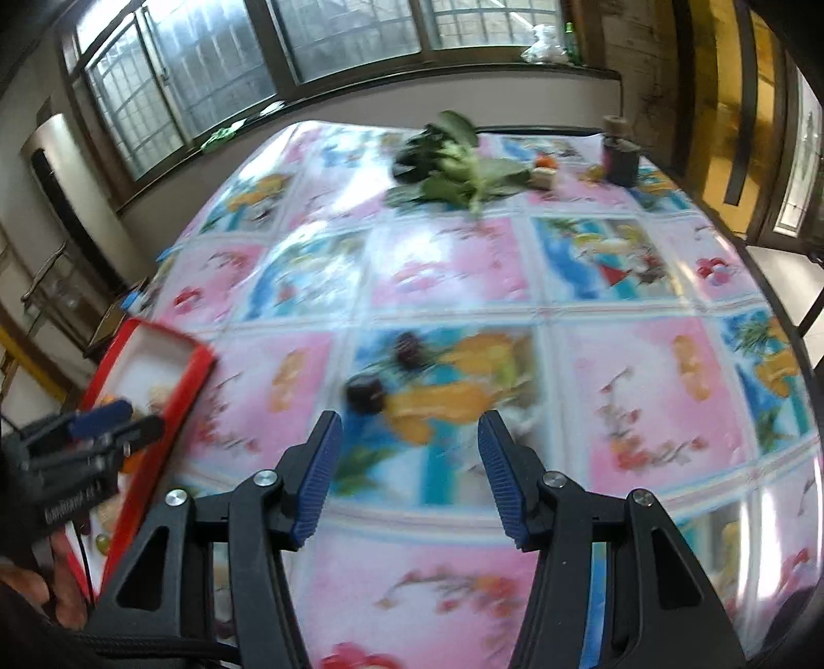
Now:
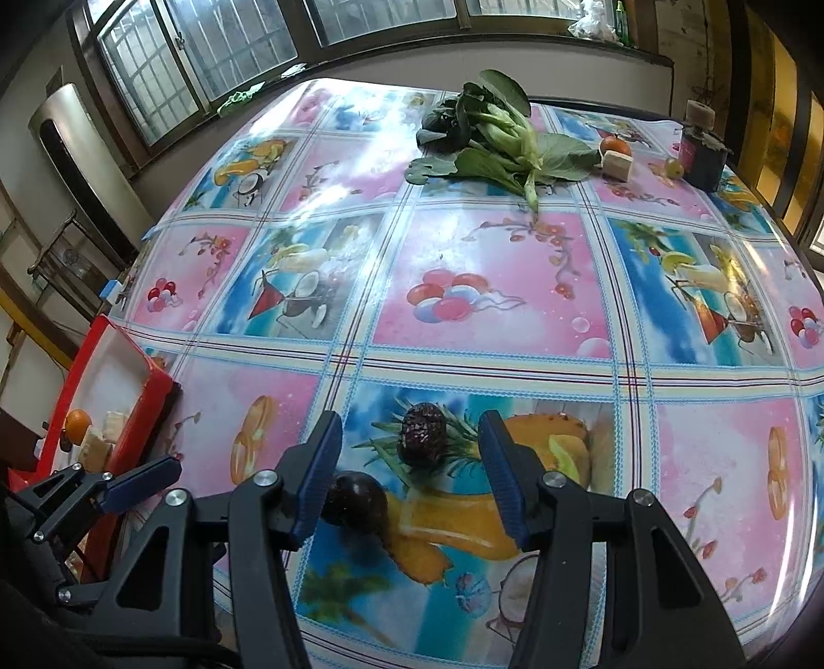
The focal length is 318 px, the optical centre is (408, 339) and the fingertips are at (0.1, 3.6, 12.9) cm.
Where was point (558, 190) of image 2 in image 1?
[496, 202]
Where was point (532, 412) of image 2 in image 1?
[478, 334]
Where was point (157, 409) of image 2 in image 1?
[201, 376]
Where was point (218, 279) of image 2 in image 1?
[240, 284]
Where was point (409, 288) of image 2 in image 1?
[392, 274]
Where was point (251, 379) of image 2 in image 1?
[282, 343]
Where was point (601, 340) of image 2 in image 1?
[523, 290]
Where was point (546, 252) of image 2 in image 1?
[485, 244]
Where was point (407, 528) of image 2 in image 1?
[404, 410]
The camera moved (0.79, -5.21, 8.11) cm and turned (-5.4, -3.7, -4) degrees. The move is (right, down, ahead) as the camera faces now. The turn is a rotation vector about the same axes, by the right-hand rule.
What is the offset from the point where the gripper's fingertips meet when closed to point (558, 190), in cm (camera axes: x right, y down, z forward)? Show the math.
Match in image 1: (496, 202)
Lens distortion: too large to triangulate
Depth by eye ≈ 21.7 cm
Right of the camera ≈ 12.2 cm
Down from the camera ≈ -12.1 cm
Offset = (right, down, depth) − fingertips = (12.2, -12.1, 21.7) − (0.1, 3.6, 12.9) = (12.1, -15.7, 8.8) cm
Would the fingertips close on that exact spot? no
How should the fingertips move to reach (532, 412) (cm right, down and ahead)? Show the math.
Match in image 1: (478, 334)
Lens distortion: small
Corrected for the turn = (478, 334) rotated by (5.4, 3.7, 4) degrees = (502, 309)
Parallax in y = 309 − 412 = -103 px
Pixels from centre = 309 − 339 = -30 px
Depth = (focal length × move down − pixels from centre × move ahead) ÷ parallax = (318 × (-5.21) − (-30) × 8.11) ÷ (-103) = (-1656.78 − (-243.3)) ÷ (-103) = -1413.48 ÷ (-103) = 13.7 cm
Right of the camera ≈ 5.8 cm
Down from the camera ≈ 3.5 cm
Offset = (right, down, depth) − fingertips = (5.8, 3.5, 13.7) − (0.1, 3.6, 12.9) = (5.7, -0.1, 0.8) cm
Would the fingertips close on that exact spot? no
